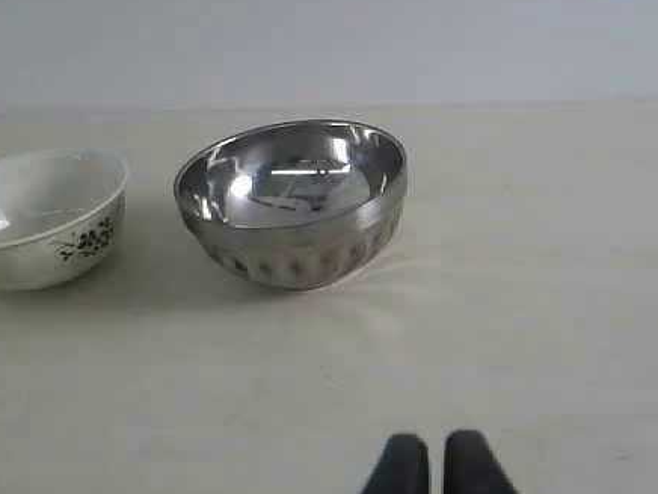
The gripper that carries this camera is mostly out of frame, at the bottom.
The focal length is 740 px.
the dimpled steel bowl at (295, 203) sideways distance from gripper	3.4 inches left.
